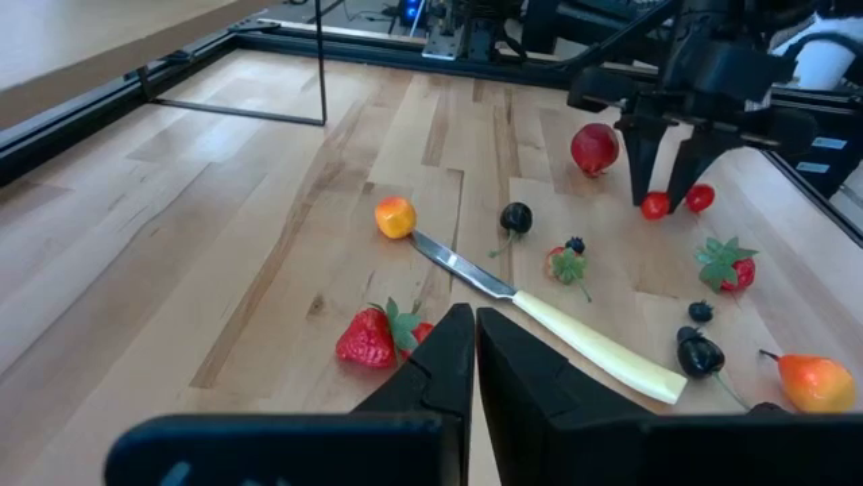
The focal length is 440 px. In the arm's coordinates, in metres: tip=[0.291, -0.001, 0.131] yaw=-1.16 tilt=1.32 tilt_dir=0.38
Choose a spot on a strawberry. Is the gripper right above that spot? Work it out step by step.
Strawberry: at (367, 338)
Spot straight below the gripper: below the image
Gap right in the image ≈ -0.037 m
Gap up in the image ≈ 0.086 m
Image right, in the arm's axes = (cos(yaw), sin(yaw)) = (cos(-1.16), sin(-1.16)) = (0.399, -0.917)
Image up, in the arm's axes = (-sin(yaw), cos(yaw)) = (0.917, 0.399)
Move = gap right * image right + gap up * image up = -0.037 * (0.399, -0.917) + 0.086 * (0.917, 0.399) = (0.064, 0.068) m
Goal = tip + move = (0.291, -0.001) + (0.064, 0.068) = (0.355, 0.067) m
Distance to move = sqrt(0.064^2 + 0.068^2) = 0.093 m
Lined up (within 0.02 m)? 0.093 >= 0.02, so no
